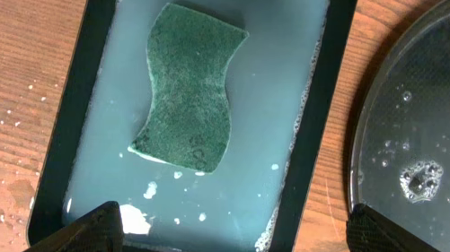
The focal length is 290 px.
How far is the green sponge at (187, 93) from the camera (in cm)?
23.2
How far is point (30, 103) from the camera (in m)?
0.229
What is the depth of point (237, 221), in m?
0.252
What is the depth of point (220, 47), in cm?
23.8
